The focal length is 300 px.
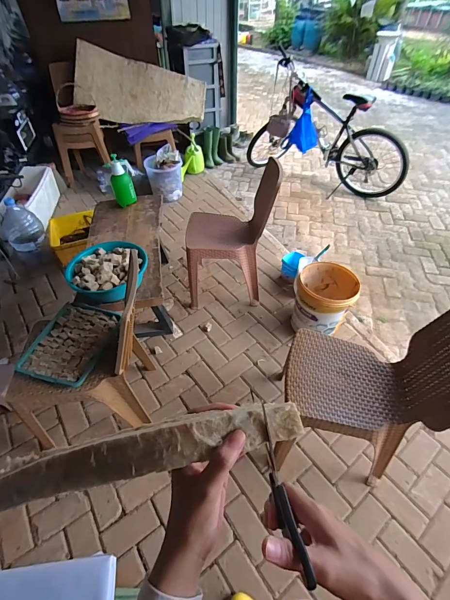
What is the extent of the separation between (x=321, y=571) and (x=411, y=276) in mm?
2286

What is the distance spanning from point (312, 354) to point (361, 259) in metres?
1.357

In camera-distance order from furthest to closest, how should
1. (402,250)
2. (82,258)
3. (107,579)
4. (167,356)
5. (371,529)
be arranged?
(402,250) > (167,356) > (82,258) > (371,529) > (107,579)

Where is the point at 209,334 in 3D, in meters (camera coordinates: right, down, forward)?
(-0.092, 0.203, 1.774)

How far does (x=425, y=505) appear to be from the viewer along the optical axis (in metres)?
1.173

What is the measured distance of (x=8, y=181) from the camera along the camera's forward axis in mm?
2221

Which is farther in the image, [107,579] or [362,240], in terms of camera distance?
[362,240]

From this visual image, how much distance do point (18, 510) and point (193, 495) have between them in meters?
1.383

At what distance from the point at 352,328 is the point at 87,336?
1405 millimetres

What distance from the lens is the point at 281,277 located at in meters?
2.103

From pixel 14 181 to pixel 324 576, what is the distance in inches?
111.33

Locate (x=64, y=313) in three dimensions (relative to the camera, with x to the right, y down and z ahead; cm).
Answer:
(-69.1, 5.7, 130.5)

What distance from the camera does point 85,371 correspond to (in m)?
1.132

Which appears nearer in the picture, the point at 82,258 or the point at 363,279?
the point at 82,258

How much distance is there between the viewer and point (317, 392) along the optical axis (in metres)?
1.063

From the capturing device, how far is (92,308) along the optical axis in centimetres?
134.4

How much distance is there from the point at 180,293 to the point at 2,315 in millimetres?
1136

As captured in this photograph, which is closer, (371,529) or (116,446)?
(116,446)

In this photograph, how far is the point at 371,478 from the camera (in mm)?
1236

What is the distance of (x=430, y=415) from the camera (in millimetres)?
901

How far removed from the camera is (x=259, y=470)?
128.7 cm

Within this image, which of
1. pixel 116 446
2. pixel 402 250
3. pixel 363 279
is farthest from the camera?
pixel 402 250

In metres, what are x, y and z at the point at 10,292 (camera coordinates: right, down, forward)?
(-1.462, -0.048, 2.069)
